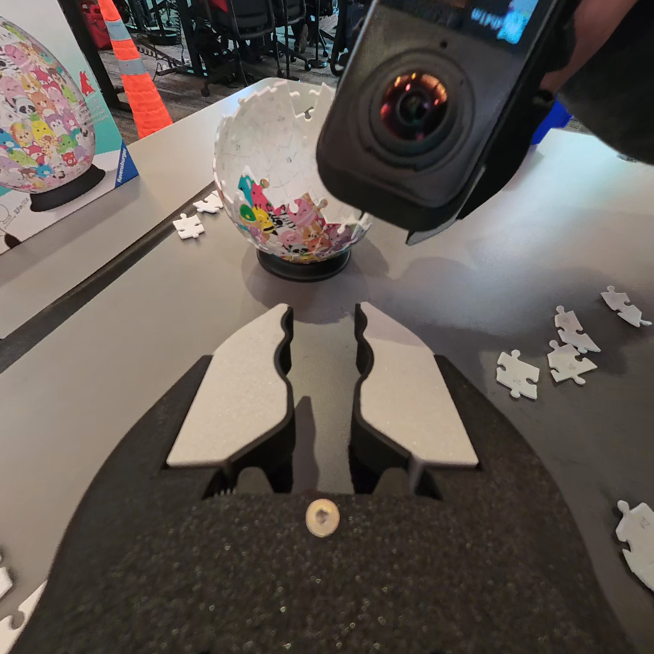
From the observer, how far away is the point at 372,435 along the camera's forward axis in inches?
2.67

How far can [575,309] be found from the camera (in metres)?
0.243

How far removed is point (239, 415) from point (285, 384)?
0.051 ft

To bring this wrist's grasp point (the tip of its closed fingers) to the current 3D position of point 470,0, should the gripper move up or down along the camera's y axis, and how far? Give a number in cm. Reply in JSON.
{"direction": "up", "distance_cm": 6.2}

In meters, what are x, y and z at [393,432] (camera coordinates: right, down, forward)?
(0.016, 0.026, 0.068)

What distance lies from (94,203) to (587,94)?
1.377 ft

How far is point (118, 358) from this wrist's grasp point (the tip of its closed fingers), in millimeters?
156

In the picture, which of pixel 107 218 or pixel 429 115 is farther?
pixel 107 218

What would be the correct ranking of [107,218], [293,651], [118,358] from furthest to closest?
[107,218]
[118,358]
[293,651]

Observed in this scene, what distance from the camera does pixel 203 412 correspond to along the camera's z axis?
0.073 metres

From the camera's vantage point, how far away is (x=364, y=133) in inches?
2.71

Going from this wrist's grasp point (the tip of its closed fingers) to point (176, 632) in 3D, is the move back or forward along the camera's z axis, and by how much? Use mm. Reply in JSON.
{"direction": "back", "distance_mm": 106}

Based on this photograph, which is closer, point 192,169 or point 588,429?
point 588,429

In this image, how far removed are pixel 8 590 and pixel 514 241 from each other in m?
0.441

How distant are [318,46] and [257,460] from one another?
15.984 feet

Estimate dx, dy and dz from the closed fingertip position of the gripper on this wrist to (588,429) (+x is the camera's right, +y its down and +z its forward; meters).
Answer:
(0.173, 0.077, 0.037)

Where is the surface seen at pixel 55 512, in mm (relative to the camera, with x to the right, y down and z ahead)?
(-138, 94, 140)

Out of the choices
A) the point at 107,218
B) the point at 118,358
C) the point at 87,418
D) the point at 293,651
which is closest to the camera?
the point at 293,651

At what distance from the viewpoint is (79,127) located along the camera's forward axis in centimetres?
26.5

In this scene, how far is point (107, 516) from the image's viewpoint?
2.07 inches

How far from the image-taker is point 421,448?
6.4cm

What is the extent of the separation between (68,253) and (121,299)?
0.085m

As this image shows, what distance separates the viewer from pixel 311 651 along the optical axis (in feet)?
0.119

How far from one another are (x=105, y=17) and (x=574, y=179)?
1913mm

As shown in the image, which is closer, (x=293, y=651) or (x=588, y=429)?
(x=293, y=651)

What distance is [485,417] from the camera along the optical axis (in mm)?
72

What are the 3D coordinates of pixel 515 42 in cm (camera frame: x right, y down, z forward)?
(4.2, -6.4, 6.1)
